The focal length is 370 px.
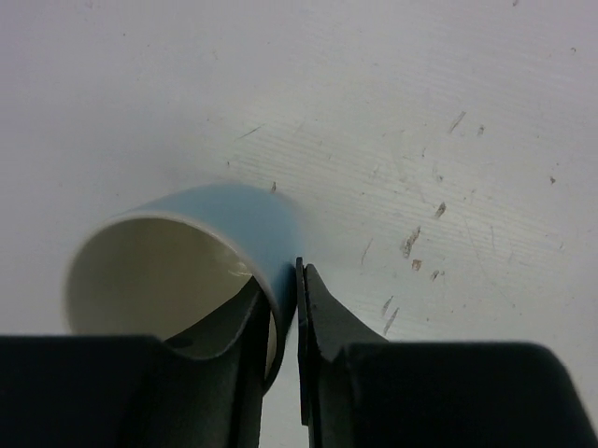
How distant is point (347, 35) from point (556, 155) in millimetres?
151

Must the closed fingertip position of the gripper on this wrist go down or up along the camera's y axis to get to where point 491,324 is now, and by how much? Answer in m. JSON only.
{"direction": "down", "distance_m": 0.040}

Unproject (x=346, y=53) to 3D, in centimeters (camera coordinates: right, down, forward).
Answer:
(2.6, -10.8, 22.5)

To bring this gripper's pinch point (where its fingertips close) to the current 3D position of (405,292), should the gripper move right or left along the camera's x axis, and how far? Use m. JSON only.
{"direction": "right", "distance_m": 0.074}

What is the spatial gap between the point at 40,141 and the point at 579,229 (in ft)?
1.170

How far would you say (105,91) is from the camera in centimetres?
23.5

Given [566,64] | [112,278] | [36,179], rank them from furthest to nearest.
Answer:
1. [36,179]
2. [566,64]
3. [112,278]

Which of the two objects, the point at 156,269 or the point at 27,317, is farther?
the point at 27,317

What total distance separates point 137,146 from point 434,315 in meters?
0.225

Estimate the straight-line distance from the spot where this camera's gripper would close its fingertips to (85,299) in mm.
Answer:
74

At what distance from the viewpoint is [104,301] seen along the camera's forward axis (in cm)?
13.9

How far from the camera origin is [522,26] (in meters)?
0.219

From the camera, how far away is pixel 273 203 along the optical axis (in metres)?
0.233

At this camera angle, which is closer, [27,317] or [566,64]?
[566,64]

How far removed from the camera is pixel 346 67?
0.742 feet

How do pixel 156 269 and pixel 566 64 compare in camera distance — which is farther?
pixel 566 64

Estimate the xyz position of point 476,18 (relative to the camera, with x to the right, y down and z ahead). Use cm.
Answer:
(10.4, -12.7, 21.9)

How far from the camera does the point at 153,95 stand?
9.20 inches

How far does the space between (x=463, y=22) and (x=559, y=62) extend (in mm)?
63

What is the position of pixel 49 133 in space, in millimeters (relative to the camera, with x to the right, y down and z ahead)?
(-170, -62, 239)

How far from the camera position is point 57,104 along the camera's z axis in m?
0.237

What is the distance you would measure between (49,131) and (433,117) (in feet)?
0.820

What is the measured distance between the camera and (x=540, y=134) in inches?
8.84

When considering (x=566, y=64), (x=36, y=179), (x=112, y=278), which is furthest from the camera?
(x=36, y=179)

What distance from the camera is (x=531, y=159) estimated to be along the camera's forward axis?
0.226m

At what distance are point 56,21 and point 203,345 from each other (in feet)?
0.858

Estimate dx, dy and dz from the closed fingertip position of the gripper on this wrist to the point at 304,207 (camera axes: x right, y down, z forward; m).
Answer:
(0.008, -0.037, 0.088)
